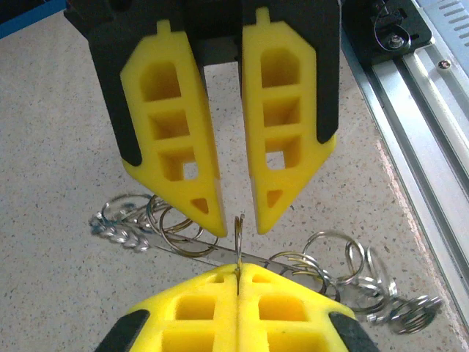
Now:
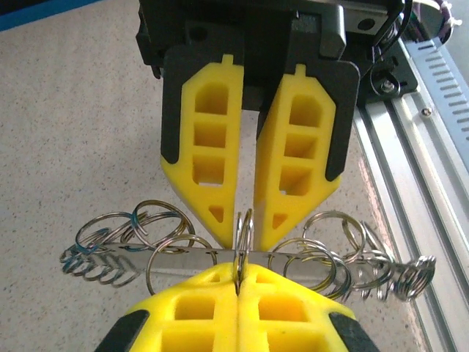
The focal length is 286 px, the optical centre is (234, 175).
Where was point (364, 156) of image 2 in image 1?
[375, 122]
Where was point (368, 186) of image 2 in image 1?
[382, 155]
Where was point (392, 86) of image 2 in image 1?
[401, 40]
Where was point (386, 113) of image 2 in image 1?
[397, 72]
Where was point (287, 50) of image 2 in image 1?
moved
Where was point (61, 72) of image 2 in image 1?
[54, 73]
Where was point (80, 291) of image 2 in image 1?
[78, 293]
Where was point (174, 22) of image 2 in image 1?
moved
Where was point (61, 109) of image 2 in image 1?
[55, 109]
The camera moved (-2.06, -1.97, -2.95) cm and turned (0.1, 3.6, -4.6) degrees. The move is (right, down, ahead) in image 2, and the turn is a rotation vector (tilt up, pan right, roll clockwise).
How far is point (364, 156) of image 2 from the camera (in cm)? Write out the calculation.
Same point in image 1: (375, 122)
Lens distortion: small
With the camera's turn undone = (375, 122) rotated by (-0.1, -3.6, 4.6) degrees = (357, 134)
Disparity in y = 134 - 156 = -22 px
Pixels from centre = 134 - 175 = -41 px
Depth = (focal length × move down - pixels from centre × move ahead) / disparity = (286 × (-1.97) - (-41) × (-2.95)) / (-22) = (-563.42 - 120.95) / (-22) = -684.37 / (-22) = 31.1 cm
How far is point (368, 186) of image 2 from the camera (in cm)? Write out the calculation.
Same point in image 1: (382, 155)
Lens distortion: small
With the camera's turn undone = (382, 155) rotated by (-0.1, -3.6, 4.6) degrees = (361, 167)
Disparity in y = 167 - 186 = -19 px
Pixels from centre = 167 - 175 = -8 px
Depth = (focal length × move down - pixels from centre × move ahead) / disparity = (286 × (-1.97) - (-8) × (-2.95)) / (-19) = (-563.42 - 23.6) / (-19) = -587.02 / (-19) = 30.9 cm
